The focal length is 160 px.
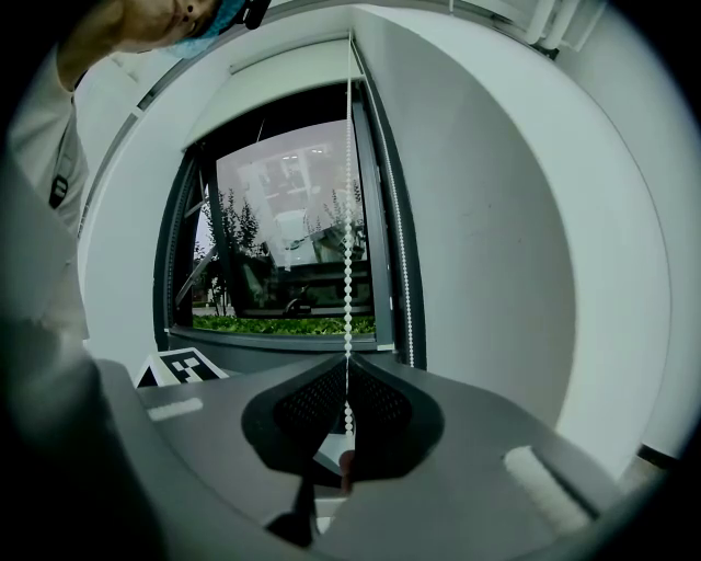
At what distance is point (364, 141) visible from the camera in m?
0.34

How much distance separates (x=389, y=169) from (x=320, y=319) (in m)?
0.62

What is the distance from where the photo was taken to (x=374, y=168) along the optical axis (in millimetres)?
335

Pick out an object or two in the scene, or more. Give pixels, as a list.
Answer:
- chain (347, 219)

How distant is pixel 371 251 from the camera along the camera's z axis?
1.032ft

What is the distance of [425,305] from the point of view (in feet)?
0.84

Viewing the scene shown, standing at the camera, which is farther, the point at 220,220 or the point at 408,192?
the point at 220,220

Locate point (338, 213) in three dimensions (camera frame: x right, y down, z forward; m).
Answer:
(-0.041, -0.222, 0.552)

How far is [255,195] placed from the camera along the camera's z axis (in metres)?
0.55

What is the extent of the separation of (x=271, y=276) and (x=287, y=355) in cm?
41.2

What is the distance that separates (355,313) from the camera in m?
0.65

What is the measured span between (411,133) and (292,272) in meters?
0.57

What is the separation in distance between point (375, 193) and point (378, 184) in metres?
0.03

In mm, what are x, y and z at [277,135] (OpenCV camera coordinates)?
(-274, -530, 477)

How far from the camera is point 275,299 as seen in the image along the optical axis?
66.3 cm

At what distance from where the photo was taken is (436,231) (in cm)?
18.9

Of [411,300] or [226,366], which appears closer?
[411,300]

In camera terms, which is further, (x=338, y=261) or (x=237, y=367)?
(x=338, y=261)
